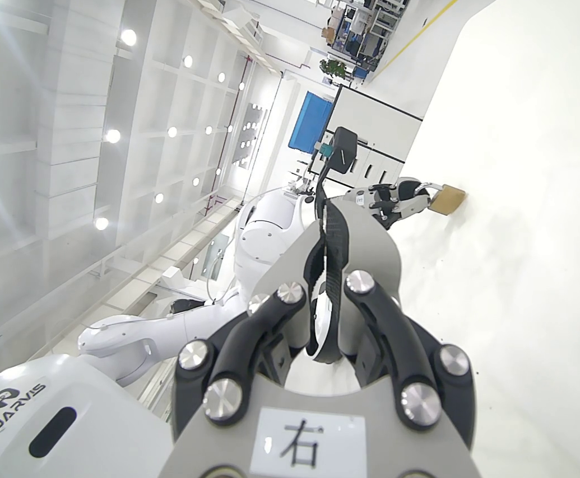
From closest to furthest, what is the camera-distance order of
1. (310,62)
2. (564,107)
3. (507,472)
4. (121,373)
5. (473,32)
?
(507,472) → (564,107) → (473,32) → (121,373) → (310,62)

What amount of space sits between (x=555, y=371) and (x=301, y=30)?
5739mm

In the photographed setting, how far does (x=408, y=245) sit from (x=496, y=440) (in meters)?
0.317

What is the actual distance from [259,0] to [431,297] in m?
5.740

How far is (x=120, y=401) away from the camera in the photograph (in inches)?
16.81

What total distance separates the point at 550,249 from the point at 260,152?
6470 mm

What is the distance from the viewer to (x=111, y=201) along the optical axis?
13.960ft

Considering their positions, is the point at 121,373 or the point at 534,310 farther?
the point at 121,373

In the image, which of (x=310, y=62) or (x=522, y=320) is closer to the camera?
(x=522, y=320)

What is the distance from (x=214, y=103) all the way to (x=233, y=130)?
0.888 m

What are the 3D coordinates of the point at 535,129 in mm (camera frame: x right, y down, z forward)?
(267, -118, 250)

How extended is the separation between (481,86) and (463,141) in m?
0.093

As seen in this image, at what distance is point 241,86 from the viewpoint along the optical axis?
5903 millimetres

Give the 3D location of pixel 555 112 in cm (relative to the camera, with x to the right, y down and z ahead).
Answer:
(27.1, -12.8, 22.9)

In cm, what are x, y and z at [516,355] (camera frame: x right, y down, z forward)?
(19.6, 10.2, 21.5)

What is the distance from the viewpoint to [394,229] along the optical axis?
56.2 centimetres

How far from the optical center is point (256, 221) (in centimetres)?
41.0

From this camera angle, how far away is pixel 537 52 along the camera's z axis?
26.5 cm

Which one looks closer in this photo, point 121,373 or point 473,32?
point 473,32

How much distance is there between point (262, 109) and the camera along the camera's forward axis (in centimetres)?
603.2

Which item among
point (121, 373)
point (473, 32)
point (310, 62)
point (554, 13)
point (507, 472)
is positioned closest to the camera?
point (507, 472)

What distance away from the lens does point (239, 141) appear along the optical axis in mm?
6258

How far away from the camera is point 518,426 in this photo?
0.196 m
